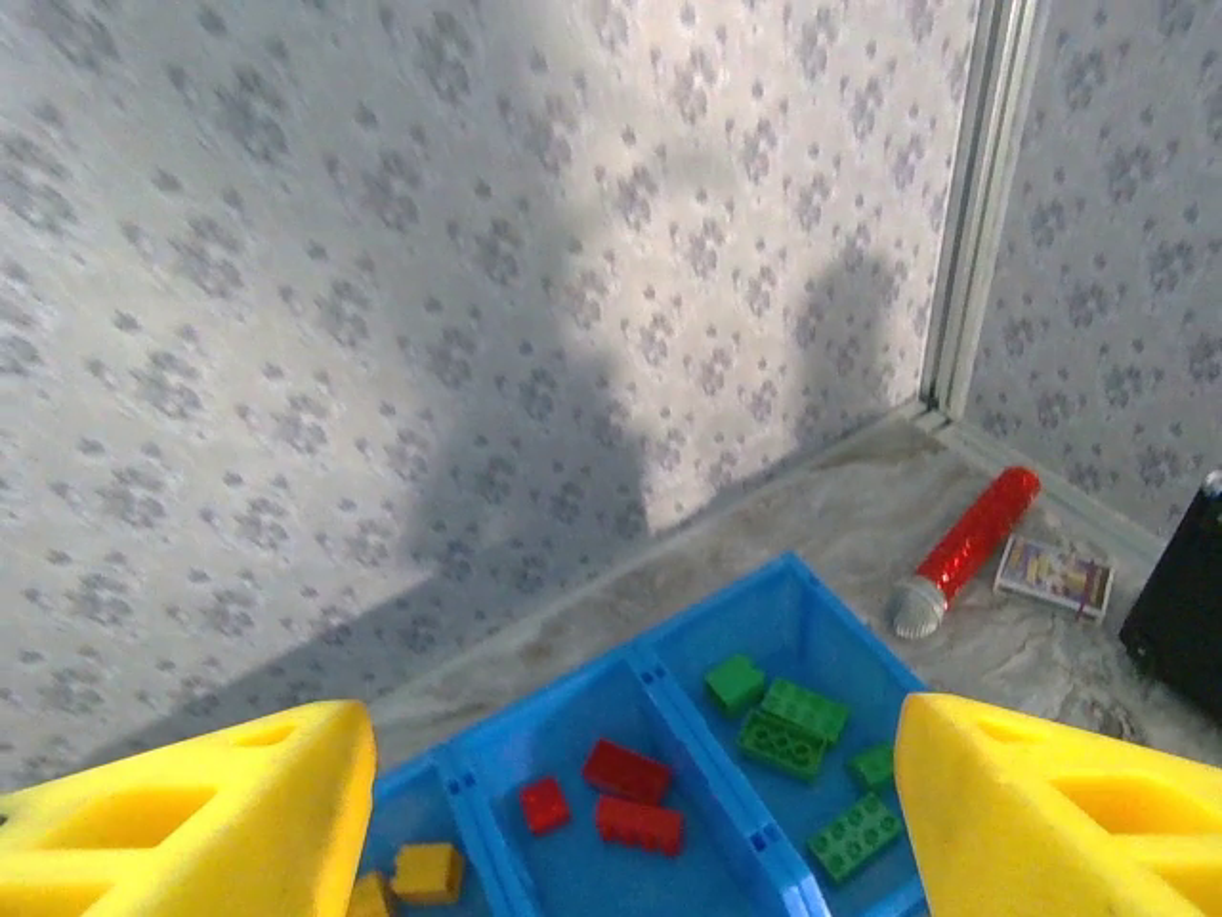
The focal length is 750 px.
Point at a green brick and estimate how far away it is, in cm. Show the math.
Pixel: (867, 830)
Edge pixels: (822, 865), (890, 810)
Size in pixels = sqrt((890 - 822)**2 + (865 - 810)**2) = 87 px
True size ~ 6.5 cm
Distance from the camera = focal length * true size / size in pixels = 750 * 6.5 / 87 = 56.0 cm
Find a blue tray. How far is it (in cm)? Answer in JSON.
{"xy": [638, 698], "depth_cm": 57.7}
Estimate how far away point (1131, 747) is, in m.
0.072
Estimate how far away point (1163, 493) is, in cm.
73.5
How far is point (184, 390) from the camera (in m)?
0.476
